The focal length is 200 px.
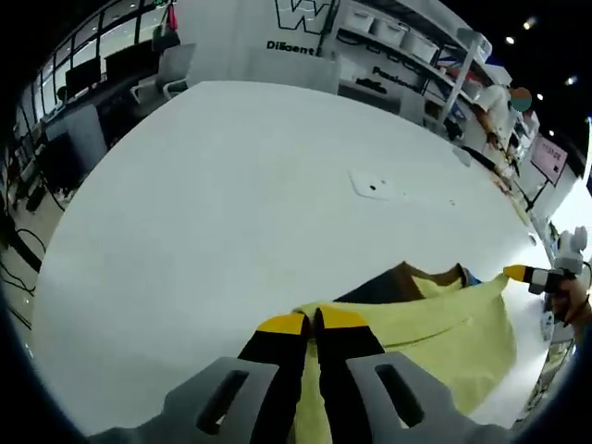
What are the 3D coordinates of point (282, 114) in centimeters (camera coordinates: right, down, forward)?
(-4.1, -24.6, 39.9)

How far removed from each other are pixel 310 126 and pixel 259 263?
32.2 centimetres

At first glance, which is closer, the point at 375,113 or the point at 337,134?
the point at 337,134

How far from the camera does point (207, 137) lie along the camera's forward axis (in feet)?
0.932

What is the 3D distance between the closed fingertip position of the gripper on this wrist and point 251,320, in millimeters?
46

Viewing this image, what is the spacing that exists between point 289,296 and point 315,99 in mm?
610

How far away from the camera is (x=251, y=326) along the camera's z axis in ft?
0.437

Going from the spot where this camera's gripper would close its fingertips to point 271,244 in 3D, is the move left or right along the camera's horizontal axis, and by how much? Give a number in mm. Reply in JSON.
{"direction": "left", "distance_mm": 25}

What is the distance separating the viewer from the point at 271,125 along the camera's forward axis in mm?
349

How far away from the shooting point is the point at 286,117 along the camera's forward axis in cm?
39.1

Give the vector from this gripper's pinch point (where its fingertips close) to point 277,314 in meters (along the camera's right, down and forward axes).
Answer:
(-0.016, 0.023, 0.020)

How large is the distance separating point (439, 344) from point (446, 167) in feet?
1.779

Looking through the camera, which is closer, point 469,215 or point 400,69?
point 469,215

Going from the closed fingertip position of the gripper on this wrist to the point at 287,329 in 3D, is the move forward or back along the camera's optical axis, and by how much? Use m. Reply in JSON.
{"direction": "back", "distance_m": 0.039}

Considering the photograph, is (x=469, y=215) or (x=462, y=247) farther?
(x=469, y=215)

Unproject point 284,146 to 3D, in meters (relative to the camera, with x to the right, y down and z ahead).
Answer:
(-0.026, -0.123, 0.303)

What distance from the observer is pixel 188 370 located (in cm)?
9.6

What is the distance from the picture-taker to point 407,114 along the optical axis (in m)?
1.512

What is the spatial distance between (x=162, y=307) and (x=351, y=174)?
29.4 cm

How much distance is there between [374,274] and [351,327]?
0.115 meters

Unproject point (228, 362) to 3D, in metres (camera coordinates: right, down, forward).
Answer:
(-0.027, 0.052, 0.056)

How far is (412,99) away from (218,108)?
6.468 ft

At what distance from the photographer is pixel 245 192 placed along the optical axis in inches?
8.67

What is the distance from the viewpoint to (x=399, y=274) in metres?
0.184

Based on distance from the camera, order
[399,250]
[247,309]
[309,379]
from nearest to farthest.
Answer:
[309,379]
[247,309]
[399,250]

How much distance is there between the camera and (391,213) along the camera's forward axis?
0.254 m

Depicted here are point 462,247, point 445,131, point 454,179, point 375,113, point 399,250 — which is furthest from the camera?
point 445,131
